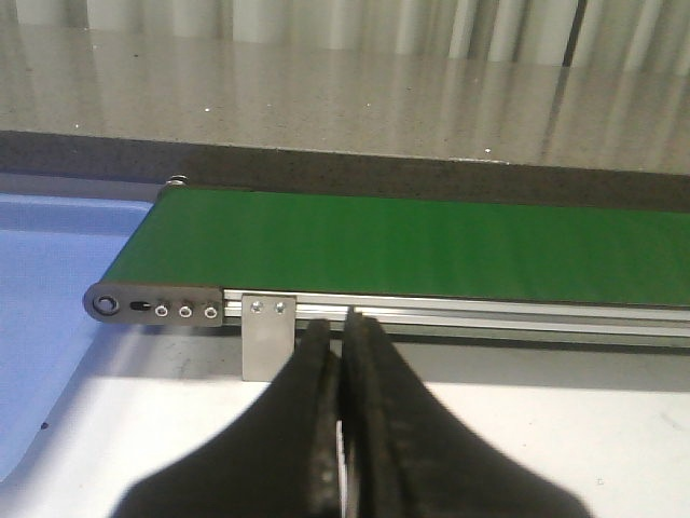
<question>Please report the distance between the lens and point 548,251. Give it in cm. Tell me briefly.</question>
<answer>The camera is separated from point 548,251 by 39.3 centimeters.</answer>
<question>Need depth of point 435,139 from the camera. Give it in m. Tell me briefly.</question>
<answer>The camera is separated from point 435,139 by 0.545 meters.</answer>
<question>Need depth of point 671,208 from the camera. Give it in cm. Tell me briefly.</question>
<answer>In camera coordinates, point 671,208 has a depth of 52.2 centimeters.</answer>
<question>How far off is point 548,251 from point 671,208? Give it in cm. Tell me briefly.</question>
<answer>In the real scene, point 671,208 and point 548,251 are separated by 21.6 centimeters, point to point.</answer>
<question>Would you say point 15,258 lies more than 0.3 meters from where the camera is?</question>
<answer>Yep.</answer>
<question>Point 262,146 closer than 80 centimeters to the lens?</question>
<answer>Yep.</answer>
